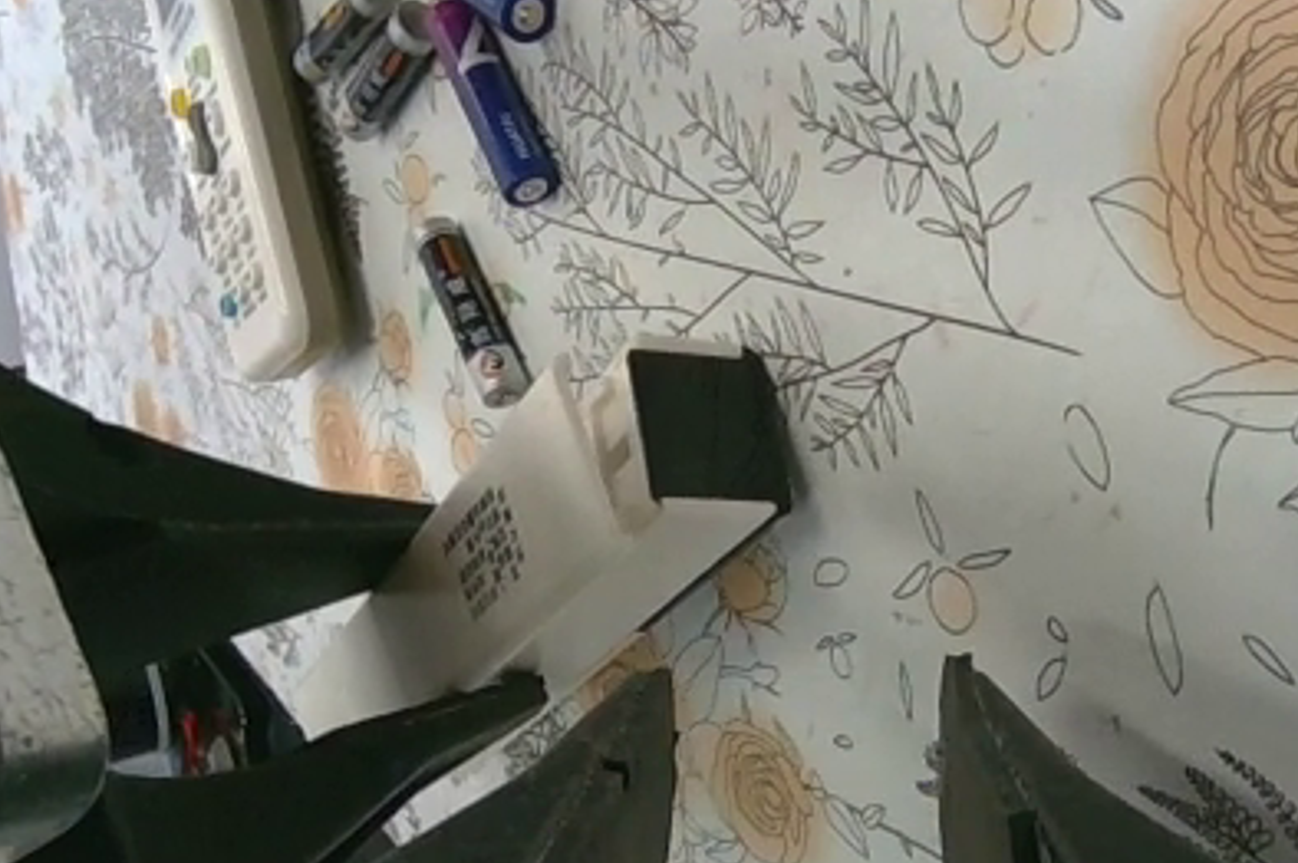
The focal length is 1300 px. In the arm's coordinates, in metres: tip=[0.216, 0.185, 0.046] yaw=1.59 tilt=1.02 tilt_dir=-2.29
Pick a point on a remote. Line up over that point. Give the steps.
Remote: at (235, 120)
Going straight down, the gripper lands at: (1015, 631)
Gap right in the picture ≈ -0.223 m
Gap up in the picture ≈ 0.072 m
Picture right, in the arm's axes = (cos(yaw), sin(yaw)) = (cos(1.59), sin(1.59)) = (-0.019, 1.000)
Picture up, in the arm's axes = (-sin(yaw), cos(yaw)) = (-1.000, -0.019)
Move = gap right · picture right + gap up · picture up = -0.223 · (-0.019, 1.000) + 0.072 · (-1.000, -0.019) = (-0.068, -0.224) m
Goal = tip + move = (0.216, 0.185) + (-0.068, -0.224) = (0.148, -0.039) m
Length of the move = √((-0.068)² + (-0.224)²) = 0.234 m
Lined up already (within 0.02 m)? 0.234 ≥ 0.02, so no
